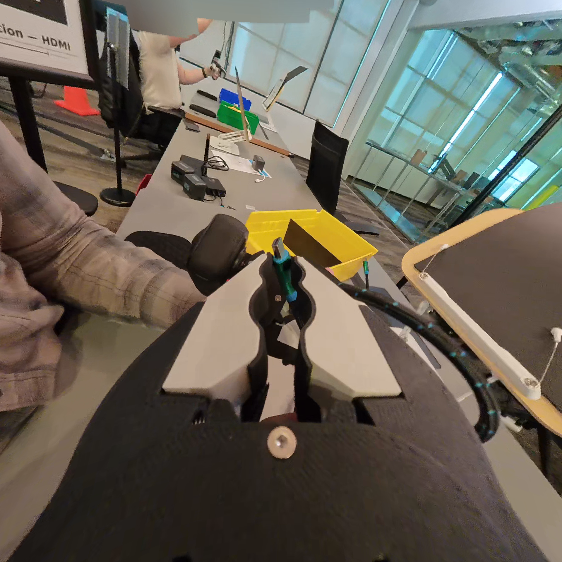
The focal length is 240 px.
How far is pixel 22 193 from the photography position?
231mm

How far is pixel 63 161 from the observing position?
6.205 ft

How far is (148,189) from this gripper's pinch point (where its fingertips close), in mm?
639

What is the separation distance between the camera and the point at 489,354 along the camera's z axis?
0.320 metres

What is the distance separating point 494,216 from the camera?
440 mm

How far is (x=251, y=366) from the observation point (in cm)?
7.0

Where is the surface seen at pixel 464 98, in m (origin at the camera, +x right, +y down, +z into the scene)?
(3.690, -3.684, 4.752)

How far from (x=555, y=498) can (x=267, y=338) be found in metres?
0.582

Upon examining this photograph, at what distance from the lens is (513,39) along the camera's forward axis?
3.307 metres

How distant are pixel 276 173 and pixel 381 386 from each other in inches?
57.96

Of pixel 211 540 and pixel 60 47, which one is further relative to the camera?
pixel 60 47

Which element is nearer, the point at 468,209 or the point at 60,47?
the point at 60,47

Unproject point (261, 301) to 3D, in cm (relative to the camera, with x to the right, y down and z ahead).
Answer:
(-0.8, 0.9, 10.3)

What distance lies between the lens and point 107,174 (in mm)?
1984

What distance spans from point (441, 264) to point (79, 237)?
1.798 ft

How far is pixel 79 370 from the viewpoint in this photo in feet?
0.919

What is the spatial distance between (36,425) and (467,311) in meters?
0.553

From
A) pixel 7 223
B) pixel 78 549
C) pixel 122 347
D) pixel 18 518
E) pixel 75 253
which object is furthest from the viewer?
pixel 122 347

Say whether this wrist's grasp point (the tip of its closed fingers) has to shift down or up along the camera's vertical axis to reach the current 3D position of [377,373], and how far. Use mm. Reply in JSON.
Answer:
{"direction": "down", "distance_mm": 42}

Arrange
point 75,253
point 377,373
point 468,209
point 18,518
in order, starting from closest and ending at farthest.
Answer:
1. point 377,373
2. point 18,518
3. point 75,253
4. point 468,209

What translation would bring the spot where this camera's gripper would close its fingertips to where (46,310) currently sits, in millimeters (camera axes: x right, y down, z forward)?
(-241, 45, 89)

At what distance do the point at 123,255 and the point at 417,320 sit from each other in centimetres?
32.0

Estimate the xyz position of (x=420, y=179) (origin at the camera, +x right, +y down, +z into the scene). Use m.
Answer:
(2.933, -2.134, 4.948)

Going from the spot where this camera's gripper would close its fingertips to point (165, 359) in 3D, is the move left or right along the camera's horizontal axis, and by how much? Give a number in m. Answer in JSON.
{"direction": "left", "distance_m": 0.035}

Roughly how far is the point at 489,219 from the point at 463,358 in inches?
18.92

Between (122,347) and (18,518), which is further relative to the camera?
(122,347)

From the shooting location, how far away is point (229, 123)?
1696mm
